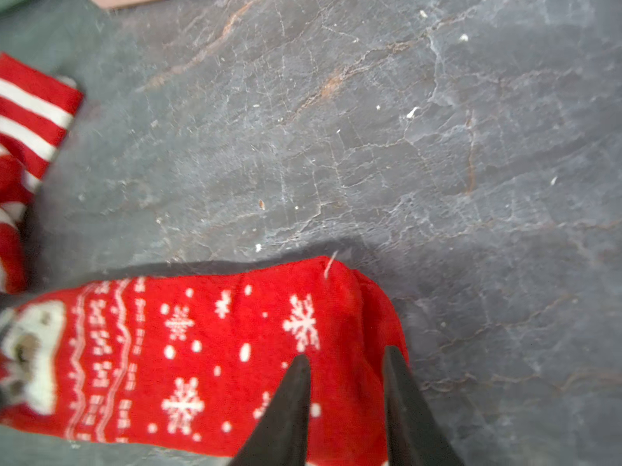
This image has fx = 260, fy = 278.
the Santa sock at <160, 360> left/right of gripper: Left
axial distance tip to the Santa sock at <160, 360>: 3.5 centimeters
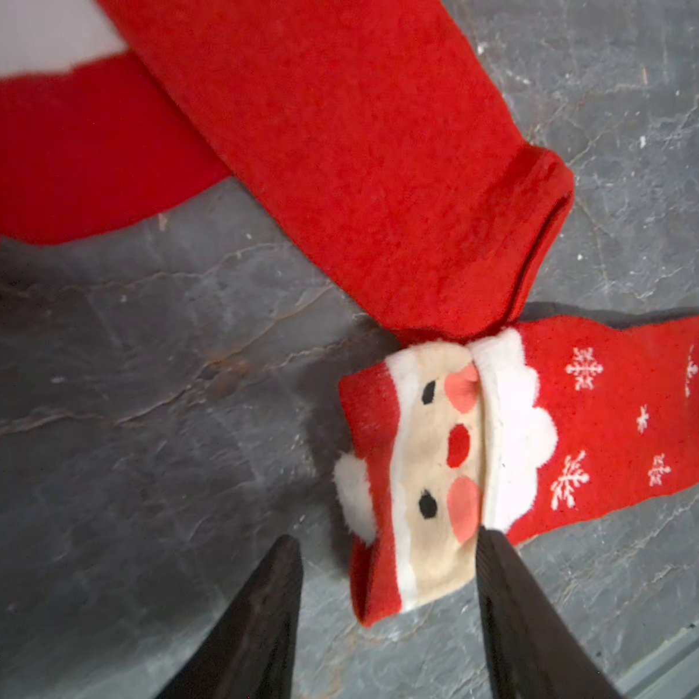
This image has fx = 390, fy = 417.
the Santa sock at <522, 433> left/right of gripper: Right
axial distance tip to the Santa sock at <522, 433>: 4.3 centimeters
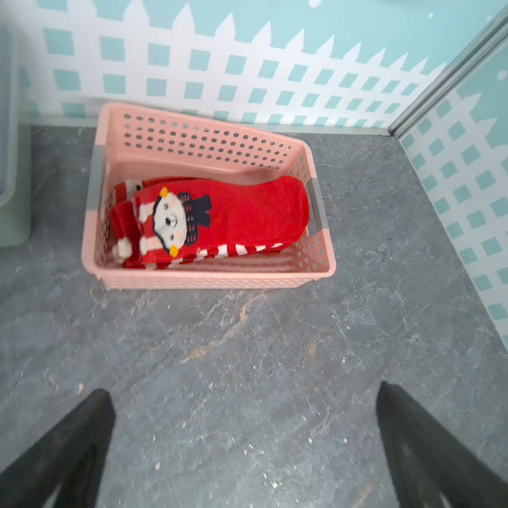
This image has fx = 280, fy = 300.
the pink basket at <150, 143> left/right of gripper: Left
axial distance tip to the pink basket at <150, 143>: 36.4 centimeters
